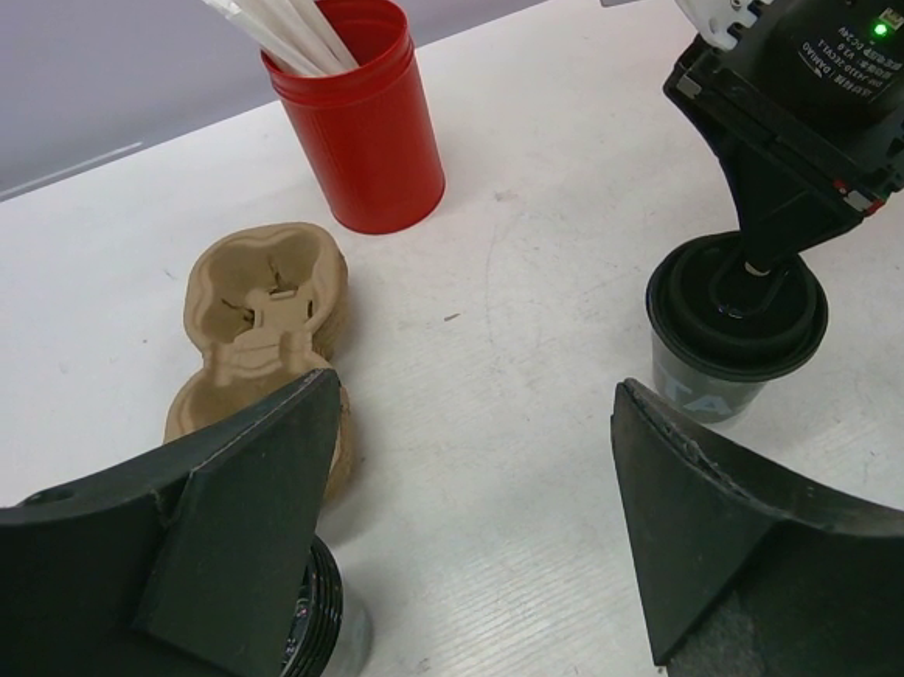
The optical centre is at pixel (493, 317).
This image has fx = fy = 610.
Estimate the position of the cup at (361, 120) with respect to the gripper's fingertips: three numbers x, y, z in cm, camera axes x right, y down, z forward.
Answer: -8.9, -15.6, 28.0
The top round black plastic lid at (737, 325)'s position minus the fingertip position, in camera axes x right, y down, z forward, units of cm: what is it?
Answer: 12.8, -1.3, 15.8
